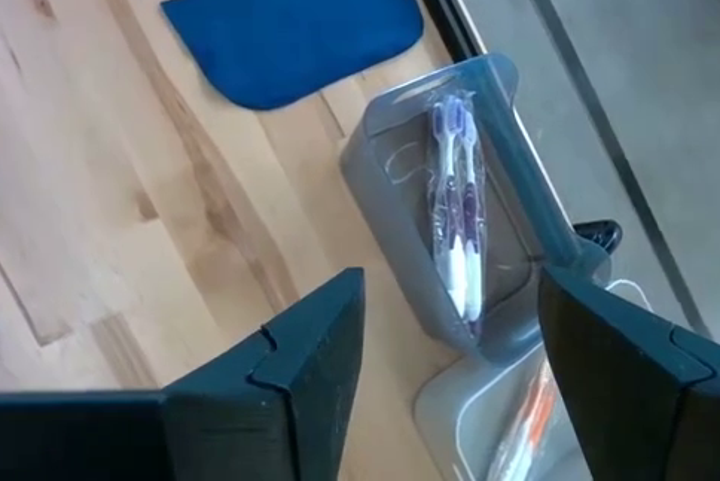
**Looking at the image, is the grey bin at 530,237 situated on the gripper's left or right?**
right

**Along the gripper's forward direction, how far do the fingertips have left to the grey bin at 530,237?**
0.299 m

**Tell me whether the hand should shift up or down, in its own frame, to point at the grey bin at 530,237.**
down

